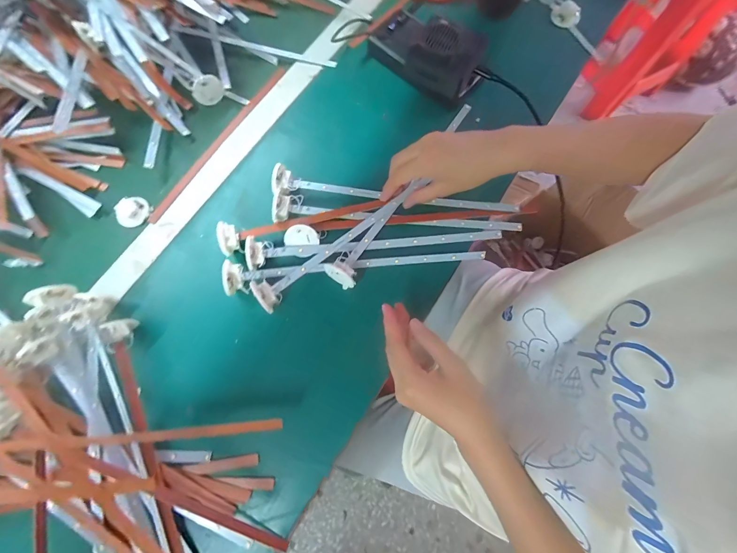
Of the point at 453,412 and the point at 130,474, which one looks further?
the point at 130,474

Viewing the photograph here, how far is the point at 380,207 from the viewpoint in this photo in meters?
0.38

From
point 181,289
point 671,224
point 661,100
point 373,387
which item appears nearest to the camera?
point 671,224

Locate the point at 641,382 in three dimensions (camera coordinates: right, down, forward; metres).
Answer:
(0.189, 0.073, 0.217)

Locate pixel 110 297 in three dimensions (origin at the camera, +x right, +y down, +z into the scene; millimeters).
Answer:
(-289, 24, 352)

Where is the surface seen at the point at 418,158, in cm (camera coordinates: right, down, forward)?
(5.0, -11.8, 31.6)

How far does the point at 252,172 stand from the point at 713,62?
1728 mm

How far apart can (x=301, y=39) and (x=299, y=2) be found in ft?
0.15

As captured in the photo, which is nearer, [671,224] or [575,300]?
[671,224]

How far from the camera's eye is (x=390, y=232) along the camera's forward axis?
0.37 m

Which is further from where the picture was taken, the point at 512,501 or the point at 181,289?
the point at 181,289

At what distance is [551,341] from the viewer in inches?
13.28

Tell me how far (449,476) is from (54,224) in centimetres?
60.0

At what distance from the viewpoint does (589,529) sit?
219 mm

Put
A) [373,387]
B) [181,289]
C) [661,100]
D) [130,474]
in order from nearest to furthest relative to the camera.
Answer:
1. [130,474]
2. [181,289]
3. [373,387]
4. [661,100]

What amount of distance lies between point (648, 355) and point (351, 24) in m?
0.51

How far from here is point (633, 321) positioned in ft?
0.81

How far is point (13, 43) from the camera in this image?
381mm

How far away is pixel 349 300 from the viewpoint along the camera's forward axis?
1.388 ft

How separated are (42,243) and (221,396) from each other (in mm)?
300

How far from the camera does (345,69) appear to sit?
432 millimetres

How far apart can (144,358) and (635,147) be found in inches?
21.51

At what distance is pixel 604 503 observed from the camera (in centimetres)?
21.4
